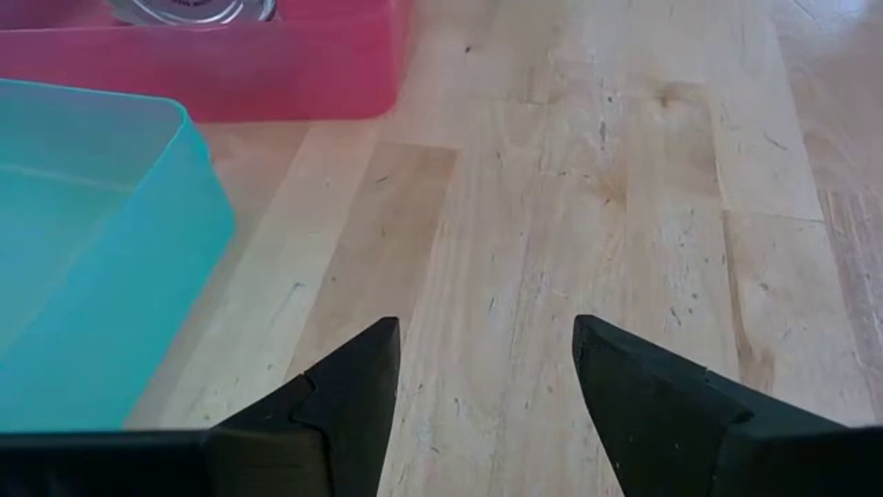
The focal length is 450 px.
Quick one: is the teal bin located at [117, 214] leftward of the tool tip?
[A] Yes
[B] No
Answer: [A]
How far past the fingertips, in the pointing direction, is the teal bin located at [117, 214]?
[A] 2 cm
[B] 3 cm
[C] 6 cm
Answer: [C]
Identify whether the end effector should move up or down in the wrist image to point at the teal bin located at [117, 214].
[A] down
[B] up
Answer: [B]
